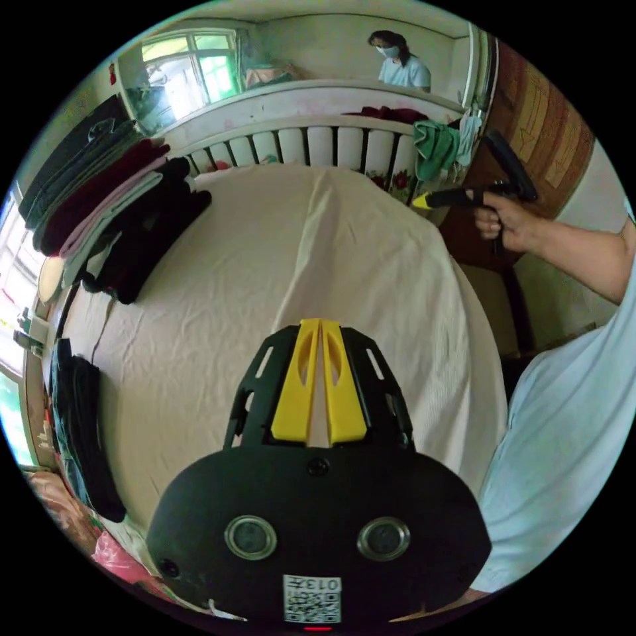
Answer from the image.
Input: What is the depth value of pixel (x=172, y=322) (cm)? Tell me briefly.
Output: Pixel (x=172, y=322) appears at a camera distance of 23.8 cm.
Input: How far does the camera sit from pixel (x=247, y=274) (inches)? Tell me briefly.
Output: Along the camera's viewing axis, pixel (x=247, y=274) is 10.2 in out.
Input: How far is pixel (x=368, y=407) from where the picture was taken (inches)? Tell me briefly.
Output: The distance from the camera to pixel (x=368, y=407) is 2.8 in.
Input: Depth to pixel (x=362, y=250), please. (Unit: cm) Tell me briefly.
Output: The range from the camera to pixel (x=362, y=250) is 25.6 cm.
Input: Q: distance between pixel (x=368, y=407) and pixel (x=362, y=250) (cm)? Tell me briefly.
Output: Pixel (x=368, y=407) and pixel (x=362, y=250) sit about 23.7 cm from each other.
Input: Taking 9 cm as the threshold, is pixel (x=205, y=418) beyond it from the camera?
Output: Yes
